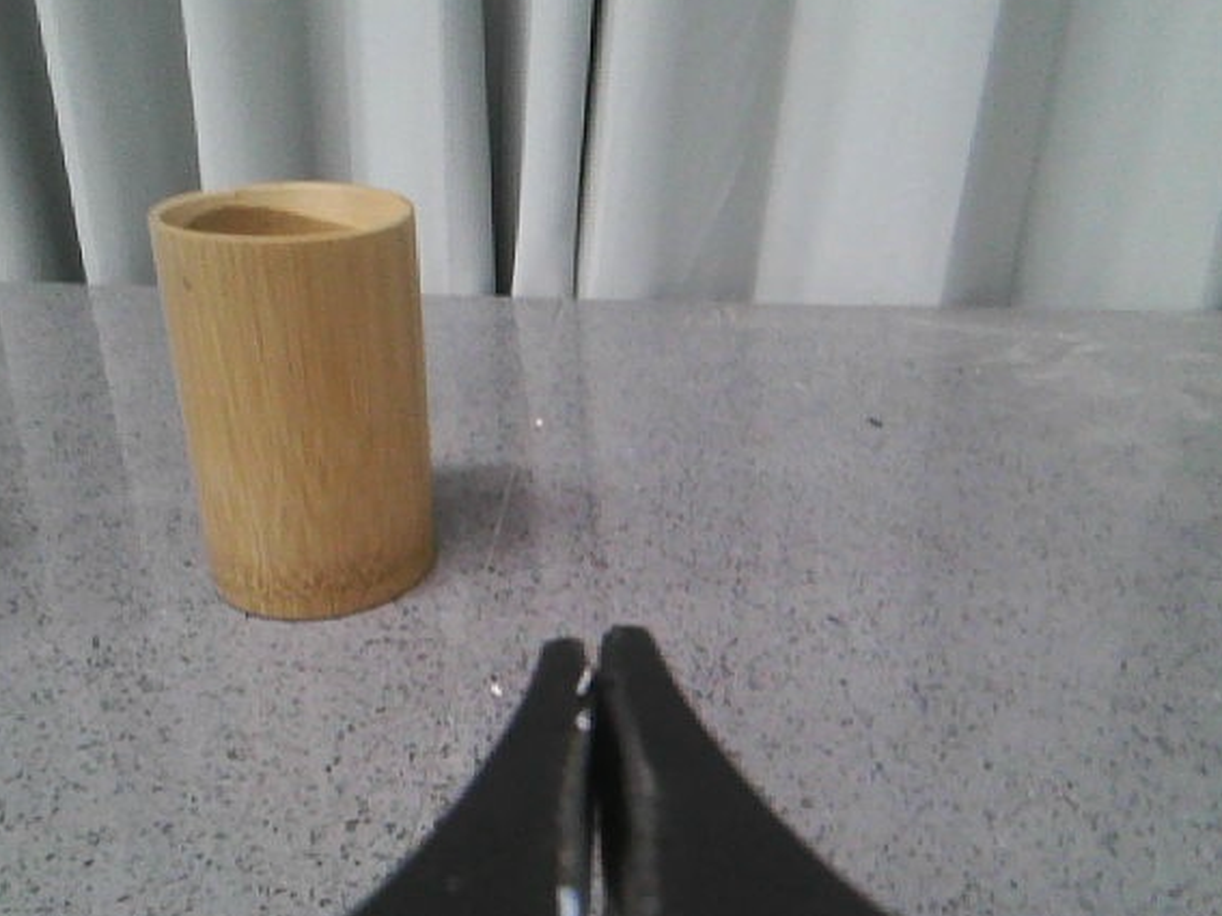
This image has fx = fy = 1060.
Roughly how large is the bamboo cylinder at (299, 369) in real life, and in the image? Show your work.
Physical span ≈ 14.8 cm
Edges: (277, 185), (330, 614)
Span in pixels = √((330 − 277)² + (614 − 185)²) = 432 px
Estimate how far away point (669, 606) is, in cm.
36.3
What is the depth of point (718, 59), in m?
0.649
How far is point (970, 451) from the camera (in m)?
0.480
